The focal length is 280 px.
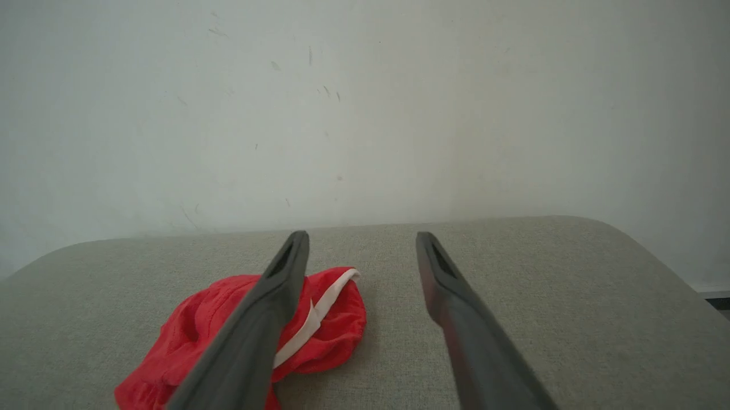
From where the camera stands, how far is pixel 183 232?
2.281ft

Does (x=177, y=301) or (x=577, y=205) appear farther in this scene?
(x=577, y=205)

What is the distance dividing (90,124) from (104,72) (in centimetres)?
13.3

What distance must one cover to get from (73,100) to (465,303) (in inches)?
32.10

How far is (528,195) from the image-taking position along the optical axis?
528 millimetres

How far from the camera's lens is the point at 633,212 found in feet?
1.695

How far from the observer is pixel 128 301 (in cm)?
35.5

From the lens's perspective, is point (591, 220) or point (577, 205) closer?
point (591, 220)

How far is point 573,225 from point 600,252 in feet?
0.237

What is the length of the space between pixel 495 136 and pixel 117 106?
28.52 inches

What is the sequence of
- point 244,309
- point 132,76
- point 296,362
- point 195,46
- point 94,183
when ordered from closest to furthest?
point 244,309, point 296,362, point 195,46, point 132,76, point 94,183

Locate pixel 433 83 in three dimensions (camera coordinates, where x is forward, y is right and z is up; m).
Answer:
(0.454, 0.115, 0.194)

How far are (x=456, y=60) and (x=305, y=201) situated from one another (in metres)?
0.384

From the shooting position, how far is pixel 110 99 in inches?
21.30

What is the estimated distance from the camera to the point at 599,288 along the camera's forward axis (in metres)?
0.297

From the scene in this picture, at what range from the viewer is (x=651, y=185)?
19.19 inches

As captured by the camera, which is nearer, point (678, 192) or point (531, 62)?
point (531, 62)

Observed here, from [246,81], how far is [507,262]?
49.8 centimetres

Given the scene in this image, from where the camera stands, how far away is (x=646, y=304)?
0.897ft

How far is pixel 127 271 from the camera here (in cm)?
42.7

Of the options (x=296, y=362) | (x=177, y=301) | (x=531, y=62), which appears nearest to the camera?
(x=296, y=362)

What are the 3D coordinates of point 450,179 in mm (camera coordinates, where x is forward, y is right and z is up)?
(535, 166, 45)

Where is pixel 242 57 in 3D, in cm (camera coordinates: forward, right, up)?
(47.3, -20.2, 24.7)
